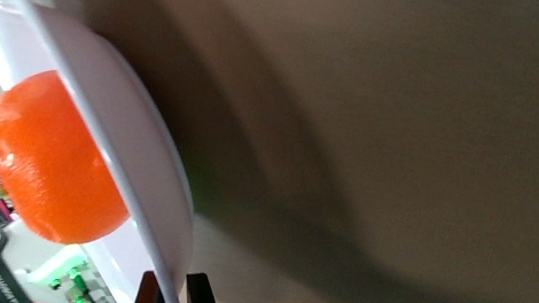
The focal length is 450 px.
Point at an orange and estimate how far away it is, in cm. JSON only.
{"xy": [47, 158], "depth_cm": 15.4}
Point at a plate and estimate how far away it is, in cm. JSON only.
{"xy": [127, 144], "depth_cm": 12.2}
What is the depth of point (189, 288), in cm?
14.3
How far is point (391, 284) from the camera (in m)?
0.115
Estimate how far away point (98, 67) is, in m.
0.127
